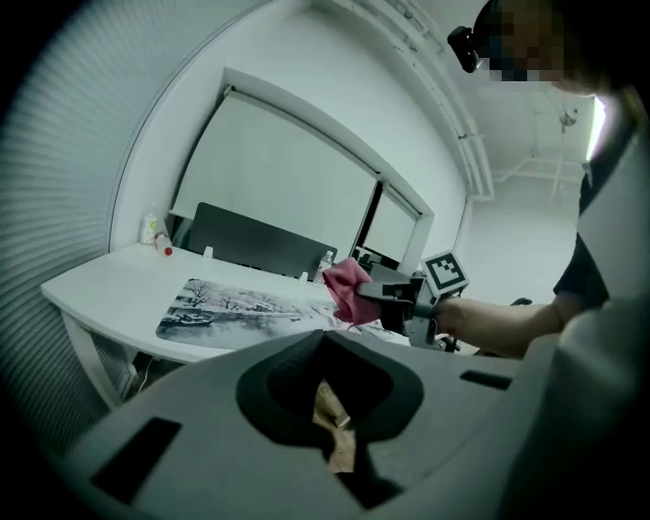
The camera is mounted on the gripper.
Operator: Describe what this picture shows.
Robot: A person wearing a head-mounted device uses a hand-held gripper to hold a pink cloth near a white desk in a pale room with window blinds.
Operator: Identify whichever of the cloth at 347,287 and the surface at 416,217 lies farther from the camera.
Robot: the surface at 416,217
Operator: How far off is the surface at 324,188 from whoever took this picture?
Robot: approx. 103.4 cm
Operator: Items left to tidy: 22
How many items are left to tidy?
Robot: 22 items
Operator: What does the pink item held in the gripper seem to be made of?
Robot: It seems to be made of soft fabric.
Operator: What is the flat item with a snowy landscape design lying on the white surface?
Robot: A desk mat
